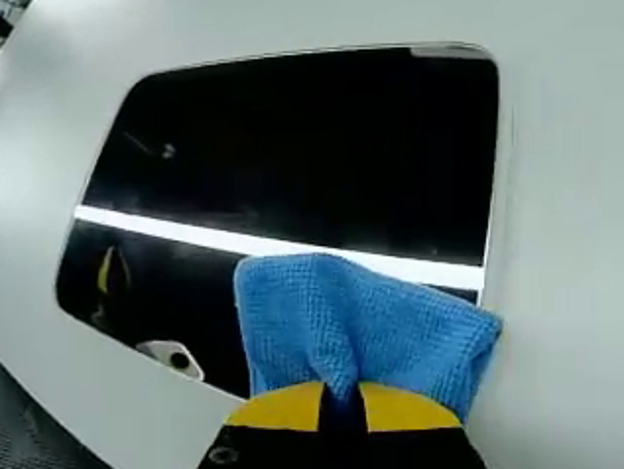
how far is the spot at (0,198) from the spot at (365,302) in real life 0.361 m
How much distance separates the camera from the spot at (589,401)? 0.104 m
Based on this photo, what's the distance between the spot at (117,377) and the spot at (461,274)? 0.165 m
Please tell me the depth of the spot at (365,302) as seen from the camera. 0.123 m
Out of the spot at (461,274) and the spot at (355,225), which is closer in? the spot at (461,274)
